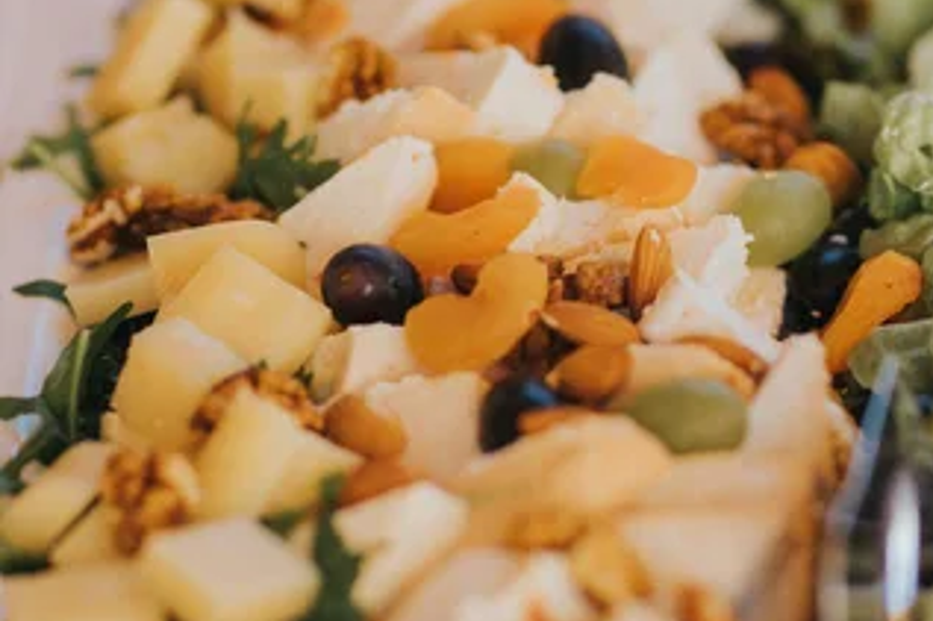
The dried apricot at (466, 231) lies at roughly 0.638 m from the camera.
